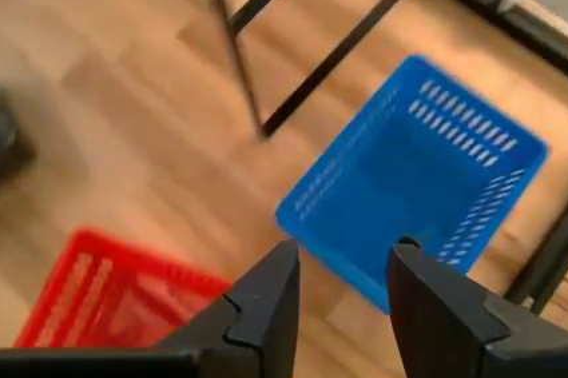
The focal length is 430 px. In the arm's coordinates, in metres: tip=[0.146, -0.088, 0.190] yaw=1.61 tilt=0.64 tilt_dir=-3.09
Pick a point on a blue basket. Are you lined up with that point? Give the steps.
Blue basket: at (410, 195)
Spot straight below the gripper: (323, 289)
Gap right in the image ≈ 0.069 m
Gap up in the image ≈ 0.069 m
Image right, in the arm's axes = (cos(yaw), sin(yaw)) = (cos(1.61), sin(1.61)) = (-0.039, 0.999)
Image up, in the arm's axes = (-sin(yaw), cos(yaw)) = (-0.999, -0.039)
Move = gap right * image right + gap up * image up = 0.069 * (-0.039, 0.999) + 0.069 * (-0.999, -0.039) = (-0.072, 0.066) m
New position = tip + move = (0.146, -0.088) + (-0.072, 0.066) = (0.074, -0.022) m
Distance to move = sqrt((-0.072)^2 + 0.066^2) = 0.098 m
Lined up (within 0.02 m)? 0.098 >= 0.02, so no
